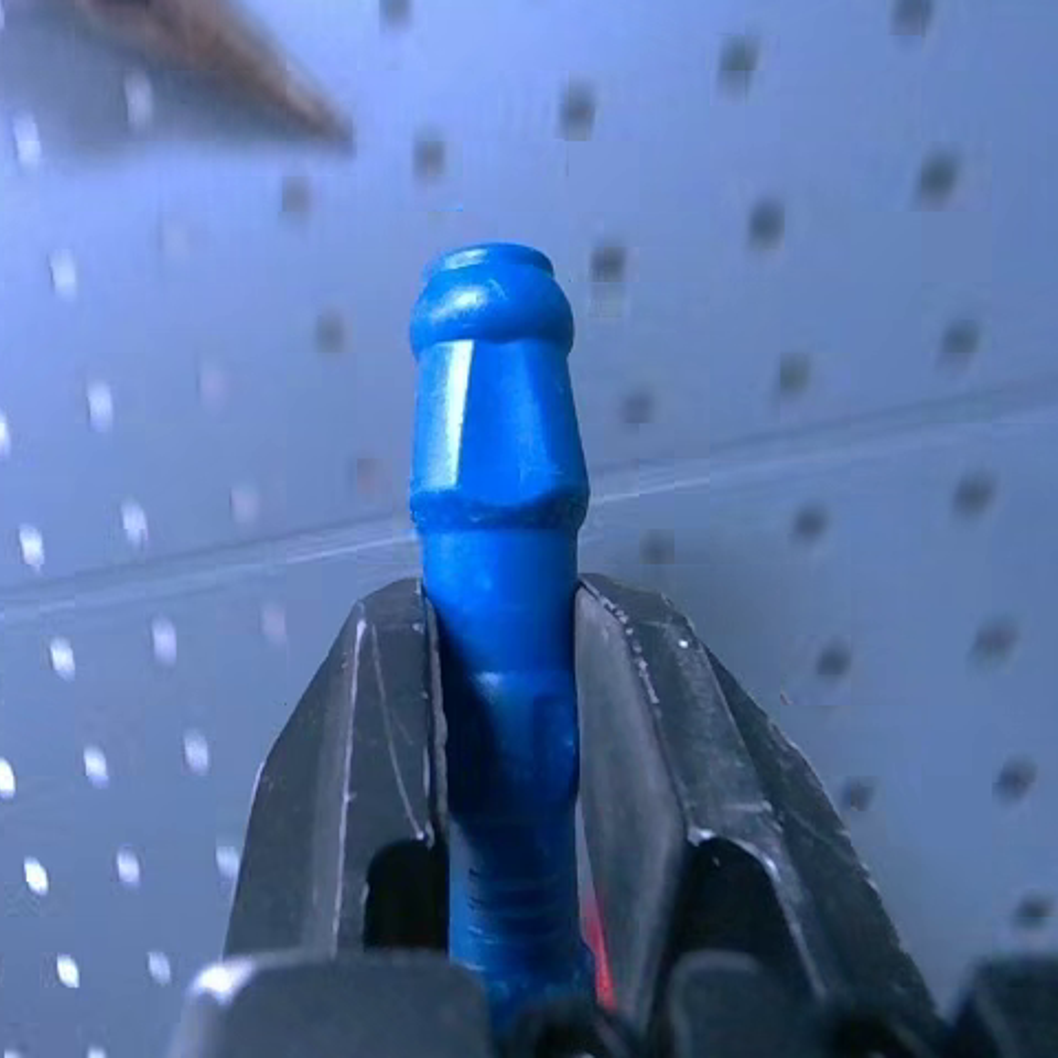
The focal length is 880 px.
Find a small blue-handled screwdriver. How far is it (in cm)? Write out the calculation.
Pixel: (492, 574)
Edge pixels: (500, 243), (500, 1003)
Span in pixels = 1003 - 243 = 760 px
Real span ≈ 8.1 cm
Distance = focal length × real span / span in pixels = 880 × 8.1 / 760 = 9.4 cm
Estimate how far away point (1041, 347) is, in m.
0.13
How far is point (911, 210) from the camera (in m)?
0.12
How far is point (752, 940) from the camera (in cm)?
6.0
